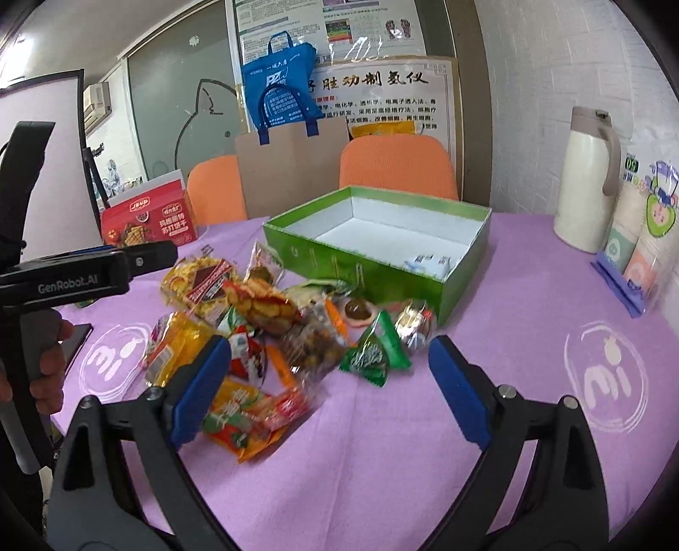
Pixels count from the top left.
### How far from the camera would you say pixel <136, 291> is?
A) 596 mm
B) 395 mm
B) 395 mm

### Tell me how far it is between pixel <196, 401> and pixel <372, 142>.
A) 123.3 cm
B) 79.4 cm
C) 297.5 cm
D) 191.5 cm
B) 79.4 cm

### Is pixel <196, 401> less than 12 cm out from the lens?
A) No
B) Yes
B) Yes

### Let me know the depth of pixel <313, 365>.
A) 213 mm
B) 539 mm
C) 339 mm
A) 213 mm

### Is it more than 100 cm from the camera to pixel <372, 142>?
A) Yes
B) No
B) No

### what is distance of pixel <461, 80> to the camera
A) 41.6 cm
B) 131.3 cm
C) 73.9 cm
C) 73.9 cm

